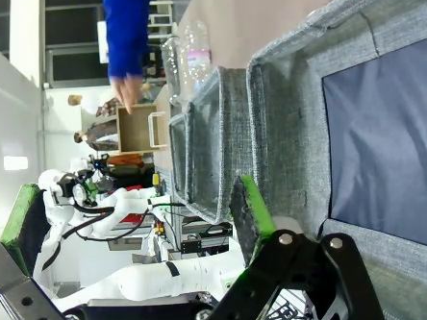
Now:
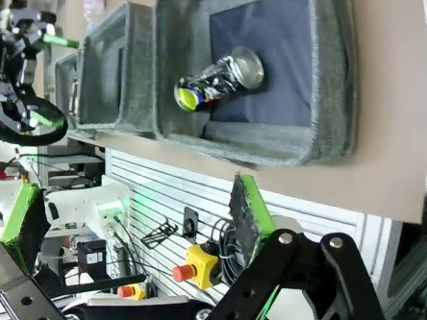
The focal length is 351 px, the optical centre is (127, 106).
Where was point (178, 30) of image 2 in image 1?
[283, 101]
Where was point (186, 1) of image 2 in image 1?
[288, 62]
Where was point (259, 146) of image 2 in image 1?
[384, 263]
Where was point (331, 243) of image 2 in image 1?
on the gripper
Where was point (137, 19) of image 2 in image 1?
[232, 89]
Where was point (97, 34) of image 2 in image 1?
[199, 99]
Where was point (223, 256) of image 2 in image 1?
out of view
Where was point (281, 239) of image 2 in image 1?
on the gripper
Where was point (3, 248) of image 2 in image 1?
on the gripper
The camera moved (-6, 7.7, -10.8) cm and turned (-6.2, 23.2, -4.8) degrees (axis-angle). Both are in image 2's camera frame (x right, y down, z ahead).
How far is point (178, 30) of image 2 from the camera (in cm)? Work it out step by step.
Match in image 1: (283, 101)
Lens distortion: too large to triangulate
Depth by eye ≈ 53.6 cm
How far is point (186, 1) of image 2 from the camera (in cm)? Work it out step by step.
Match in image 1: (288, 62)
Lens distortion: too large to triangulate
Depth by eye ≈ 52.0 cm
